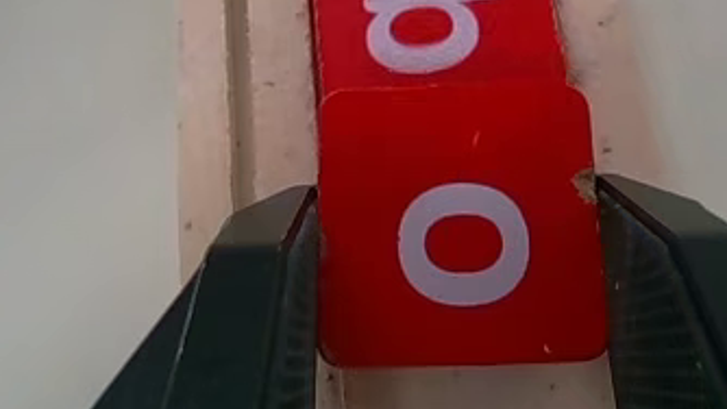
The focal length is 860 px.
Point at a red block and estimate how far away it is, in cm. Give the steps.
Location: (458, 194)
Opposite edges: (455, 85), (464, 364)
Apparent size = √((464 - 455)² + (364 - 85)²) = 279 px
Real size ≈ 3.1 cm
Distance = focal length × real size / apparent size = 860 × 3.1 / 279 = 9.6 cm
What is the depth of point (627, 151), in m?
0.117
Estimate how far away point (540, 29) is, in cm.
11.1
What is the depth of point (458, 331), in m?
0.092
